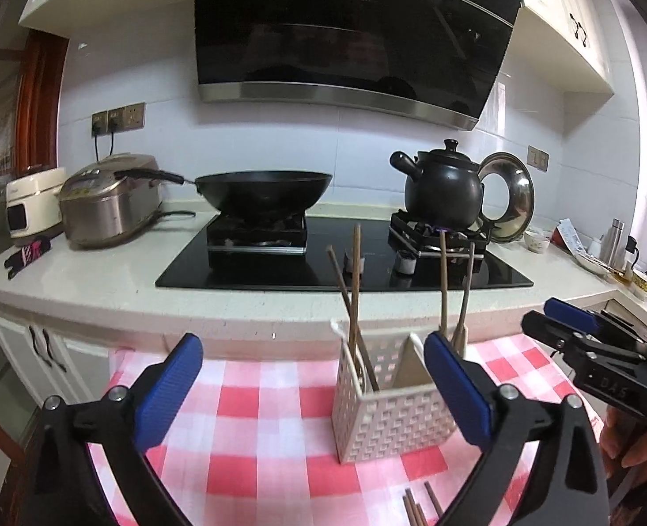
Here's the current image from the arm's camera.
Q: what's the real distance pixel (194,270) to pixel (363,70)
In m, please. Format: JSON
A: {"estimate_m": 0.672}
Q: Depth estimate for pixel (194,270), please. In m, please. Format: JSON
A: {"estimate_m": 0.452}
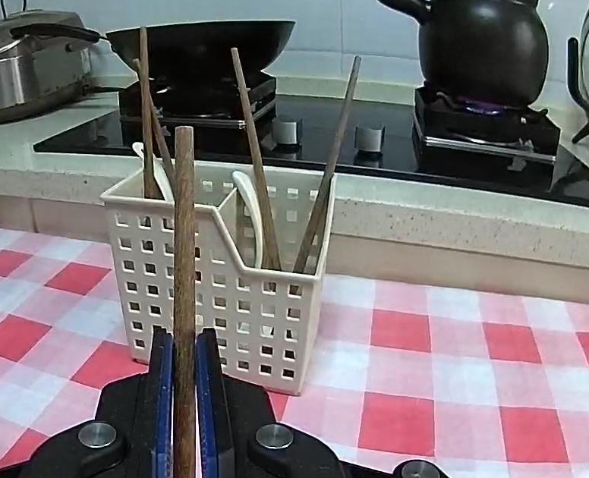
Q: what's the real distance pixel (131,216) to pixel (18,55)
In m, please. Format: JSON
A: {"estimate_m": 0.662}
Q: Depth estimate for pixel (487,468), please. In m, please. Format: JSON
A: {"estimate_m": 0.279}
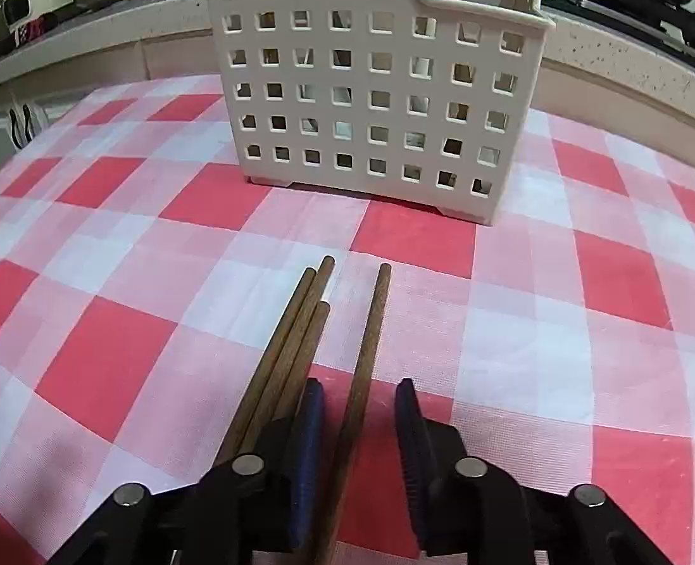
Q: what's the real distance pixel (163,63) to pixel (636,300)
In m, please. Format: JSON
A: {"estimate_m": 0.491}
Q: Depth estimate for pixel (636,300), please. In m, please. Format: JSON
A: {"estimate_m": 0.157}
